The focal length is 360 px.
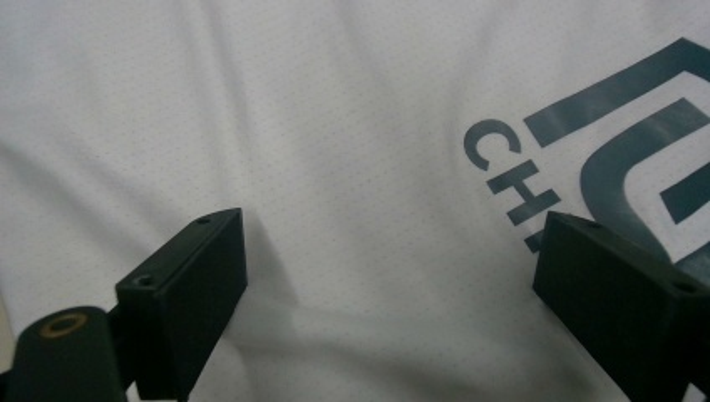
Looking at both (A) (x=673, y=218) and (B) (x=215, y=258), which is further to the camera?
(A) (x=673, y=218)

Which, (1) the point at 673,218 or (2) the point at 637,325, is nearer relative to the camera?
(2) the point at 637,325

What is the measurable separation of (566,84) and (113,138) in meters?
0.20

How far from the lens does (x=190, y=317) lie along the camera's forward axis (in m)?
0.07

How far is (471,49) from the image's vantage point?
0.526ft

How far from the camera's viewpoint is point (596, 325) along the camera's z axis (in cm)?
8.0

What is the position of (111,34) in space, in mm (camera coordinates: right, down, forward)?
(-110, -76, 164)

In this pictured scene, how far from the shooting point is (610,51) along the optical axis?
16.0 cm

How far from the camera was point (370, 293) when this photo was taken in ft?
0.45

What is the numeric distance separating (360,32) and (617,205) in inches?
4.87

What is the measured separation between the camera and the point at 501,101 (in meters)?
0.16

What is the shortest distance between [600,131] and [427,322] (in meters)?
0.11

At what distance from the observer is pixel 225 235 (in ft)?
0.30

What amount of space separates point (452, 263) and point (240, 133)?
0.332 feet

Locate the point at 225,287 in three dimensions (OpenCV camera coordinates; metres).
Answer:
(-0.032, 0.021, 0.090)

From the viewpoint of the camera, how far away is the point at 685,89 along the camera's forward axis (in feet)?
0.51

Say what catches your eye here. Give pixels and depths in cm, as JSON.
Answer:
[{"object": "fabric", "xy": [335, 126], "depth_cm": 15.3}, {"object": "logo lettering", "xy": [509, 173], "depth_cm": 14.9}]
